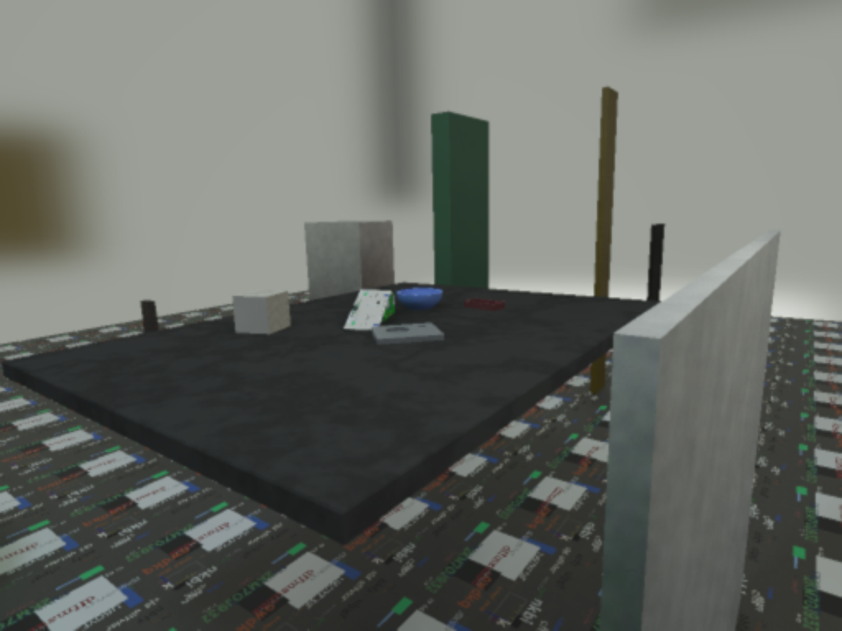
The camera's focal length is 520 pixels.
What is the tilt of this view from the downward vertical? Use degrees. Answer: 79
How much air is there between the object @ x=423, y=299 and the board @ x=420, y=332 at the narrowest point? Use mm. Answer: 165
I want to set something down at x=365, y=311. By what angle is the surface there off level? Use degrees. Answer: 26
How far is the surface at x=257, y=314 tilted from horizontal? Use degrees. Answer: 90
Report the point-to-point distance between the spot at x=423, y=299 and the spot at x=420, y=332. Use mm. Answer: 248
